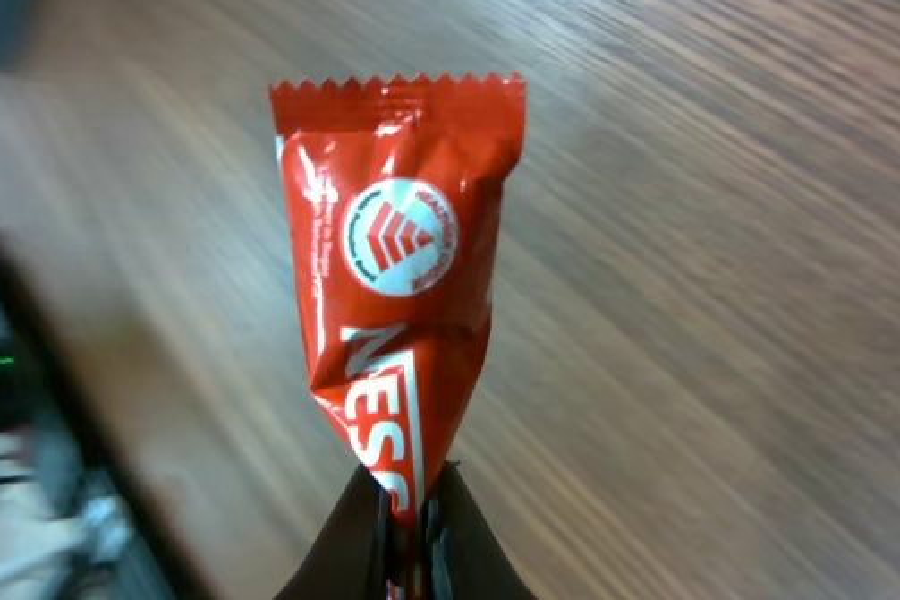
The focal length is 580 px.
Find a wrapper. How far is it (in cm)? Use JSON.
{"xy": [407, 260], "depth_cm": 7.4}
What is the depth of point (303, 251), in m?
0.079
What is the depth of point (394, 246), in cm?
7.4
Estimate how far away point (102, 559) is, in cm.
35.5
